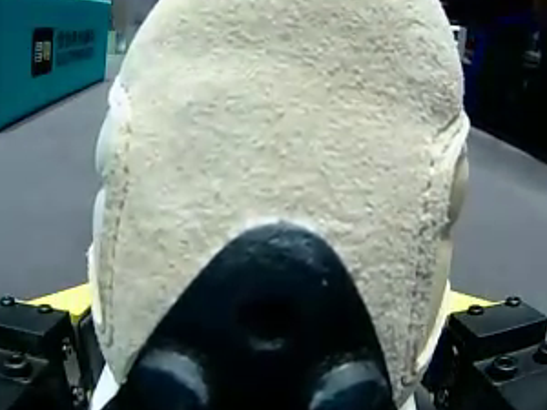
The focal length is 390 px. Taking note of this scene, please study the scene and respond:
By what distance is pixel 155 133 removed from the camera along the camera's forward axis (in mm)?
50

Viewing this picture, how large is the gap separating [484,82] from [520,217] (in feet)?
16.788

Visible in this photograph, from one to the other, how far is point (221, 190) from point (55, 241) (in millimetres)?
164

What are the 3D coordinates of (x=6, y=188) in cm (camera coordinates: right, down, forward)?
(-17.5, -0.4, 21.0)

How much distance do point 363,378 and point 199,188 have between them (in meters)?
0.033

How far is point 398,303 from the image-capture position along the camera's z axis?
0.051m

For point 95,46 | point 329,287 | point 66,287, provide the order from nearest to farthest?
point 329,287
point 66,287
point 95,46

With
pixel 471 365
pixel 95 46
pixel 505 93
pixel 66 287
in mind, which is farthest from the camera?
pixel 505 93

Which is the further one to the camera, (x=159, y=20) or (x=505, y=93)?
(x=505, y=93)

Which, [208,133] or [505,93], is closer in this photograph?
[208,133]

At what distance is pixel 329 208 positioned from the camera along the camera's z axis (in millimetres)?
49

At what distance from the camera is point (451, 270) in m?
0.188

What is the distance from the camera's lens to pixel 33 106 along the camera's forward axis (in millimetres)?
367

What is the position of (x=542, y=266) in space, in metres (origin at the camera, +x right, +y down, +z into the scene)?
(0.160, 0.044, 0.190)

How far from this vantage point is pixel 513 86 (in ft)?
12.984

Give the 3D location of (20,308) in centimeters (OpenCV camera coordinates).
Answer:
(-5.6, 2.5, 7.1)

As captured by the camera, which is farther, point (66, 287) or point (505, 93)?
point (505, 93)

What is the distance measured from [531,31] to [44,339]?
515.1 cm

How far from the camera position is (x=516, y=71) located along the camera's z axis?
3876 millimetres

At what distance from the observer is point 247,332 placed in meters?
0.046

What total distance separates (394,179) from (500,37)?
209.17 inches

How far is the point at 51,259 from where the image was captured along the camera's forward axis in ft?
0.523

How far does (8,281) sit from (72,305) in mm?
89
